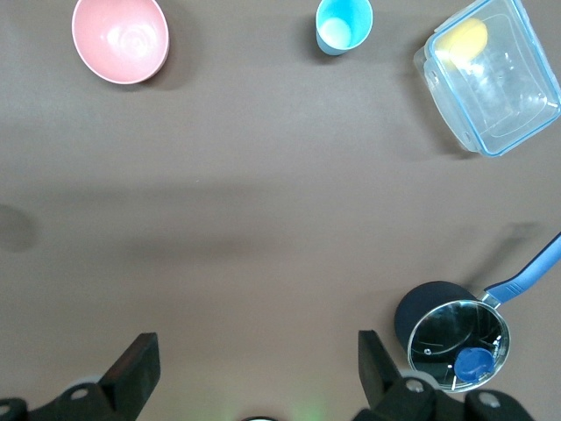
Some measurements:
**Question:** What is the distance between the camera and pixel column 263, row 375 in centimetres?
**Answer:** about 67.4 centimetres

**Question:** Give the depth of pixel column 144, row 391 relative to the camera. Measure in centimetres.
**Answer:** about 13.3 centimetres

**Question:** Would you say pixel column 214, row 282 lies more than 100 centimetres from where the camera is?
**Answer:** no

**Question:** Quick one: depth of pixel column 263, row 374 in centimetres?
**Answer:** about 67.4 centimetres

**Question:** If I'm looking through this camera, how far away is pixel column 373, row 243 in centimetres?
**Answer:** about 61.4 centimetres

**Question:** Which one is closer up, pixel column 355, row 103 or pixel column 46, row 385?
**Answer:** pixel column 355, row 103

